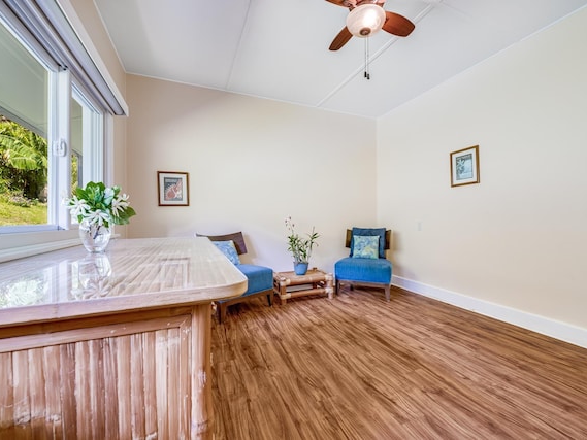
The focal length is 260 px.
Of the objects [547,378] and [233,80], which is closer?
[547,378]

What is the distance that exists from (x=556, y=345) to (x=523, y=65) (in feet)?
8.16

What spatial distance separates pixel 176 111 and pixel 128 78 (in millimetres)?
569

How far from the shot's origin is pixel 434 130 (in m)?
3.19

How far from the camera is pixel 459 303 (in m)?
2.86

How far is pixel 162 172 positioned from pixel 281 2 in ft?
7.11

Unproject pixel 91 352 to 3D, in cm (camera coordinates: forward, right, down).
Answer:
(57, -42, 28)

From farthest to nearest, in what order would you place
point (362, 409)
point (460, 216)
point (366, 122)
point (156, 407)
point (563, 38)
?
point (366, 122) → point (460, 216) → point (563, 38) → point (362, 409) → point (156, 407)

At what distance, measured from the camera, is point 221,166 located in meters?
3.38

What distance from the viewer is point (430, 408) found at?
1.39 metres

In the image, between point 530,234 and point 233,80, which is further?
point 233,80

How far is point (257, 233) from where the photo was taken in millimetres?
3553

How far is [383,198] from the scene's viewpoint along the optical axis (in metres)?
4.08

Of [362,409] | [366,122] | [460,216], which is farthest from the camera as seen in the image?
[366,122]

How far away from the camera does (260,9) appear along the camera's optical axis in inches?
81.1

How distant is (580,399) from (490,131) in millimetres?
2329

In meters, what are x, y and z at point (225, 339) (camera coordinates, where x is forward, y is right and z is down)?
(2.25, -0.58, 1.03)

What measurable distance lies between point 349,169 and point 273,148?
49.2 inches

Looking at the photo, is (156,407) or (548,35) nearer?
(156,407)

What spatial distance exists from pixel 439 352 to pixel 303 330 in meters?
1.14

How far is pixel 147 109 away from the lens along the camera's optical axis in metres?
3.09

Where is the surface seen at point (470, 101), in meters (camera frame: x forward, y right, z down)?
(2.75, 1.99, -1.32)

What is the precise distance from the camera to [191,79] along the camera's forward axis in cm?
314
